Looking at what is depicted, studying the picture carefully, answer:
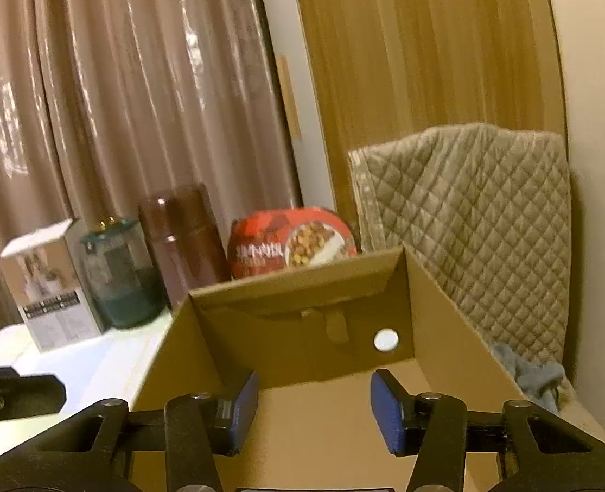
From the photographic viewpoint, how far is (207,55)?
1307mm

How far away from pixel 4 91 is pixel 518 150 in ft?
5.821

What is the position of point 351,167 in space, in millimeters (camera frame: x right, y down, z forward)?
(78, -127, 643)

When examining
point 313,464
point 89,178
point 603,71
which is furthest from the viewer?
point 89,178

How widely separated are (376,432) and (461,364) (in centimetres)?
12.1

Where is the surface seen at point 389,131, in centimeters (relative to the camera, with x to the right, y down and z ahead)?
(14.4, -19.3, 65.1)

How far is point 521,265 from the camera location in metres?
0.662

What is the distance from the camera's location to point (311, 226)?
566mm

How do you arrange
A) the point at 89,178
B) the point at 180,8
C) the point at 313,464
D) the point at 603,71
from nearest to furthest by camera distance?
the point at 313,464 → the point at 603,71 → the point at 180,8 → the point at 89,178

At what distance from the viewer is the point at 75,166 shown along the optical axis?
1.320 metres

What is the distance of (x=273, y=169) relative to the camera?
1.489m

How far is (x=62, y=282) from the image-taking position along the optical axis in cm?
56.2

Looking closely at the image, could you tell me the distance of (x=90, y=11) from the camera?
122.1cm

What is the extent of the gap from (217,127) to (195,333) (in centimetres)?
115.2

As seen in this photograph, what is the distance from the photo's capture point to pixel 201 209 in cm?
56.5

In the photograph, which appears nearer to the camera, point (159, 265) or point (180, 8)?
point (159, 265)

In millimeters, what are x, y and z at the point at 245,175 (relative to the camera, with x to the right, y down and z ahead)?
(-210, -261, 1483)

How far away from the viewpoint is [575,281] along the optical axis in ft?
2.449

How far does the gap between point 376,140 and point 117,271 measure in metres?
0.465

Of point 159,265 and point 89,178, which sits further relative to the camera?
point 89,178

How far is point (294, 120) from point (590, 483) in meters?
1.026

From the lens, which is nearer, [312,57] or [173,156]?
[312,57]

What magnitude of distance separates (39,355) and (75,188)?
3.072ft
